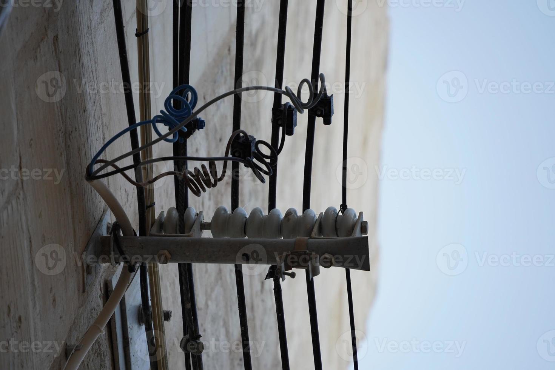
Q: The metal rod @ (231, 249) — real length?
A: About 0.55 m.
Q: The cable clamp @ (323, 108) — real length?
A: About 0.08 m.
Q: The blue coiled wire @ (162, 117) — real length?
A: About 0.27 m.
